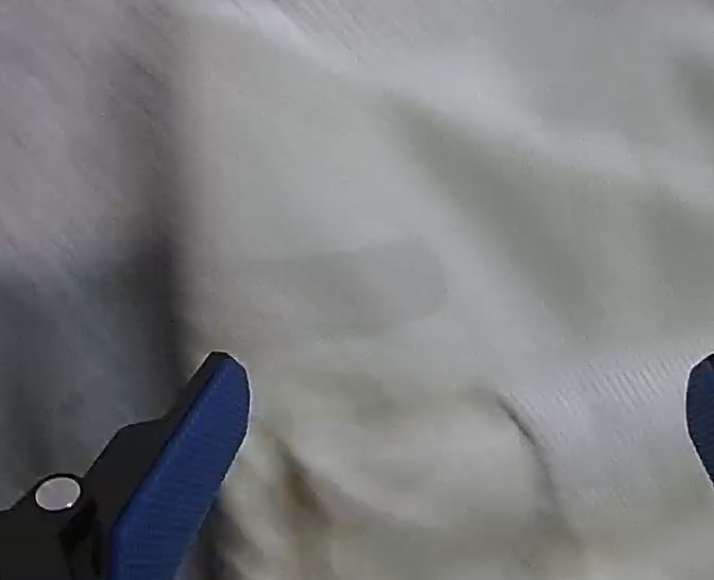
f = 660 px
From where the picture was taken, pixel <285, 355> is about seventeen centimetres away.
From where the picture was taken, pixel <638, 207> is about nineteen centimetres away.
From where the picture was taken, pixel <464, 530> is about eighteen centimetres away.
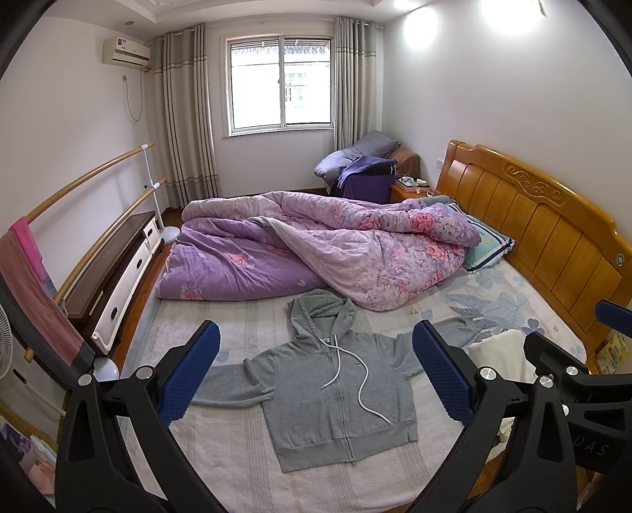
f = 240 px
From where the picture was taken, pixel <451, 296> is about ninety-nine centimetres away.
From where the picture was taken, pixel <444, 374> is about eight centimetres away.
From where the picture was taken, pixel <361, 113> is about two hundred seventy-eight centimetres away.
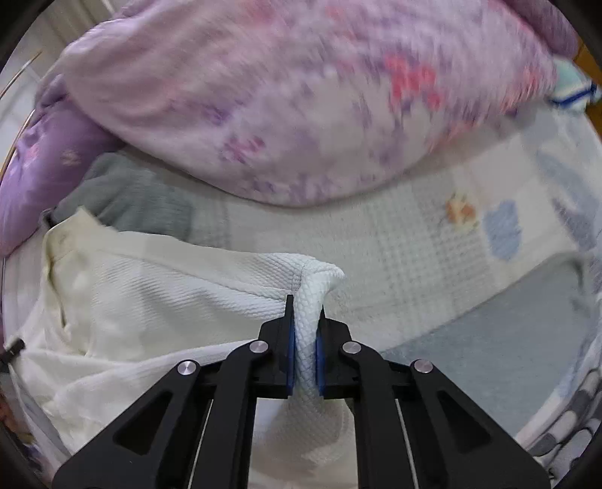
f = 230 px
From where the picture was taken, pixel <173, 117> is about fifteen centimetres away.
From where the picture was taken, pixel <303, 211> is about seventeen centimetres away.
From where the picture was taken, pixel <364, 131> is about thirteen centimetres away.
